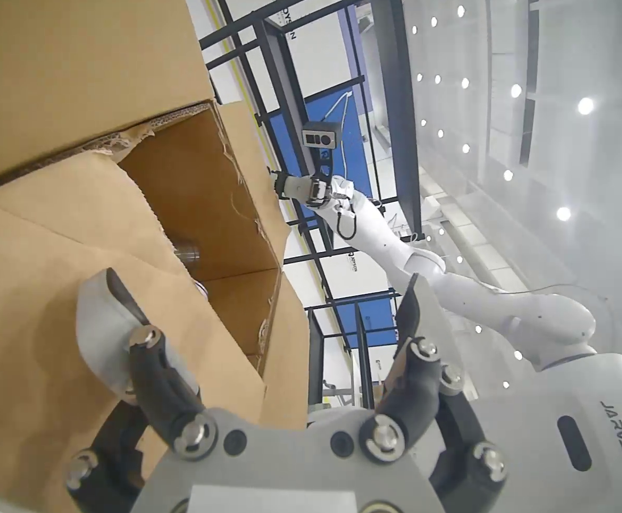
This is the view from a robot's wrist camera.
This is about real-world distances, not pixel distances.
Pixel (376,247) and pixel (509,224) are 5.5 meters apart.
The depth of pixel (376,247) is 0.6 meters.
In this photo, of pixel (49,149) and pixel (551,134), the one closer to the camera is pixel (49,149).
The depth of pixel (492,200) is 5.1 meters.
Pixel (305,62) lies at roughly 2.5 meters from the camera.
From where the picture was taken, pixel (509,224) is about 4.8 meters away.
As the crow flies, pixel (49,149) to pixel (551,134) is 5.5 meters.
